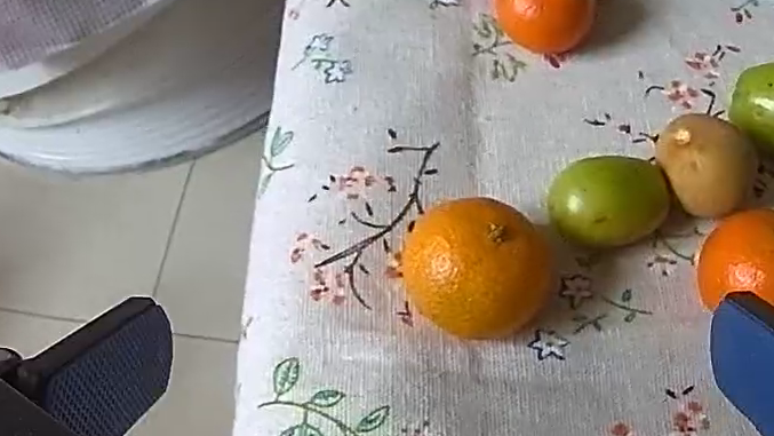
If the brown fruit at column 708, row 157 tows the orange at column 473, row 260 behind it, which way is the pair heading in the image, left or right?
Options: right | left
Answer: right
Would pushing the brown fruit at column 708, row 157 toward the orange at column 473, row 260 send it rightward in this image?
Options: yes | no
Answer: no
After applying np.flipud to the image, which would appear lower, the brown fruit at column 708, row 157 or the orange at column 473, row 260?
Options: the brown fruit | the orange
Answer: the brown fruit
